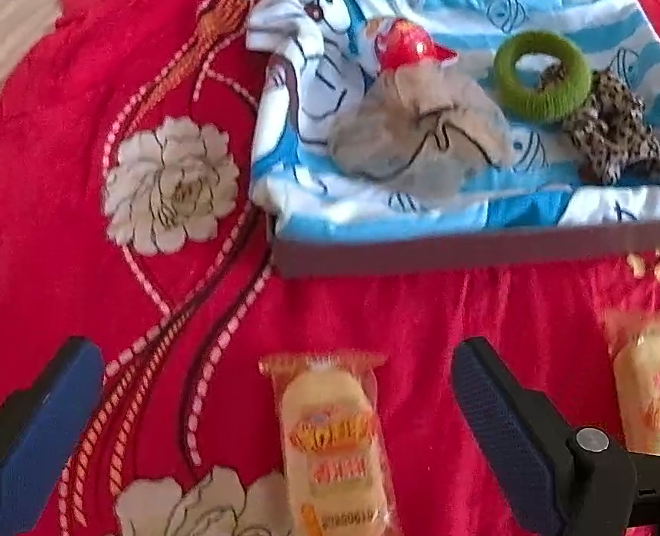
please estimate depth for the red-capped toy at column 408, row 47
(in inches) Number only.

10.4

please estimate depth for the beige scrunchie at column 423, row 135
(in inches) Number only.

9.2

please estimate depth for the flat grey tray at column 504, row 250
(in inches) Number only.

8.8

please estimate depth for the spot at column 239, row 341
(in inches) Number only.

8.8

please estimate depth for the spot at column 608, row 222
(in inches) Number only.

8.4

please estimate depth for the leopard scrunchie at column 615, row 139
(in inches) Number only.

9.7

